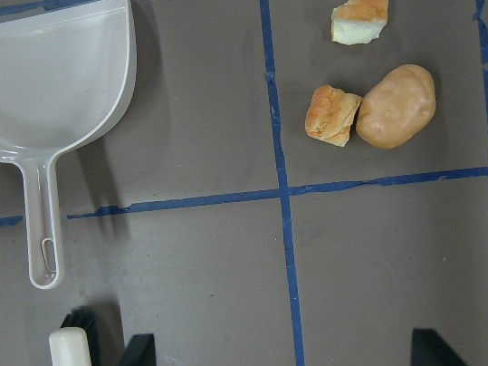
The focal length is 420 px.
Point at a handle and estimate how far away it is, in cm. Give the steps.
Location: (41, 189)
Edges: (36, 160), (45, 288)
Apparent size = sqrt((45 - 36)^2 + (288 - 160)^2) = 128 px
Real size ≈ 12.5 cm
Depth = focal length * real size / apparent size = 420 * 12.5 / 128 = 41.0 cm
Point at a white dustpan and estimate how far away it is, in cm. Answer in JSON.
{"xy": [46, 80], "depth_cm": 47.3}
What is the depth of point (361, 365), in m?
0.480
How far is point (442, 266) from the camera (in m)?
0.473
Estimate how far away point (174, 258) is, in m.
0.481
